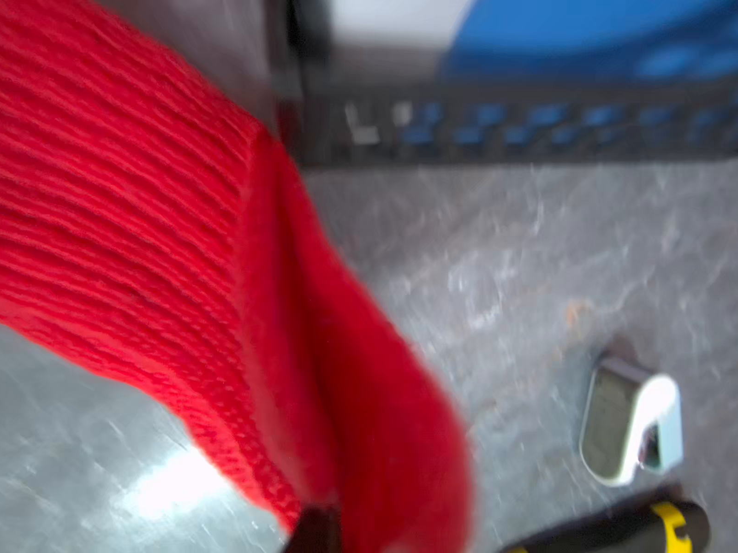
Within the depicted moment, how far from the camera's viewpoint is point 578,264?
0.612 ft

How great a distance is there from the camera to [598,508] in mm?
213

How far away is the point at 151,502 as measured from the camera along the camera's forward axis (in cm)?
15.2

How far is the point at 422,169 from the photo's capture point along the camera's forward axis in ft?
0.525

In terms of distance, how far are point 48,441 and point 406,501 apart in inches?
6.80

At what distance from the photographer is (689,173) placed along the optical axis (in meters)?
0.196

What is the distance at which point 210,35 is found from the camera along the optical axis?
12.9 centimetres

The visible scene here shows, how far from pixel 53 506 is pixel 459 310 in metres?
0.221

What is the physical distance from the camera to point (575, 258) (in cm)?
18.6

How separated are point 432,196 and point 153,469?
0.625ft

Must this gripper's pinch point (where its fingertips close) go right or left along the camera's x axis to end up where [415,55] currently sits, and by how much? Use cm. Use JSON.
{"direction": "right", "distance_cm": 1.8}

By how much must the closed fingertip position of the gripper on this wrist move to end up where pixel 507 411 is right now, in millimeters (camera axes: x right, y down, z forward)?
(86, 25, 93)

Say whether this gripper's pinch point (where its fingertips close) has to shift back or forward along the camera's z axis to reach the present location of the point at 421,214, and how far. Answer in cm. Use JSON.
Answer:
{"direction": "forward", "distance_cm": 6.7}

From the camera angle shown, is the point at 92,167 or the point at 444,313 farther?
the point at 444,313

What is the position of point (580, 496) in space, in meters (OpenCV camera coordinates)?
(0.137, 0.133, 0.208)

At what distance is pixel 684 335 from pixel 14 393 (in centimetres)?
37.2

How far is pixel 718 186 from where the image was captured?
0.202 metres

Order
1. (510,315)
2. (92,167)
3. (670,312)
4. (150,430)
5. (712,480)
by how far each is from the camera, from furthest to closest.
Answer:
1. (712,480)
2. (670,312)
3. (510,315)
4. (150,430)
5. (92,167)

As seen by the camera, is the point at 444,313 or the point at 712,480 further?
the point at 712,480

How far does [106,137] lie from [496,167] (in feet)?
0.562

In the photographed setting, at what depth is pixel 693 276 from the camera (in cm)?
20.6

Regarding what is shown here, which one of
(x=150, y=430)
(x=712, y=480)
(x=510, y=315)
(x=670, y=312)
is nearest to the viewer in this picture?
(x=150, y=430)

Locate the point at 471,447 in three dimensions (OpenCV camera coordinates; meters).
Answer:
(0.060, 0.094, 0.186)

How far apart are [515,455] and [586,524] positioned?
0.251ft

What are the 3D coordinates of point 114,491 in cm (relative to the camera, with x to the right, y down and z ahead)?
(-12.6, 9.9, 14.8)

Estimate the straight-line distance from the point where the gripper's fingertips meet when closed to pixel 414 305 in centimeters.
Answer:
8.5
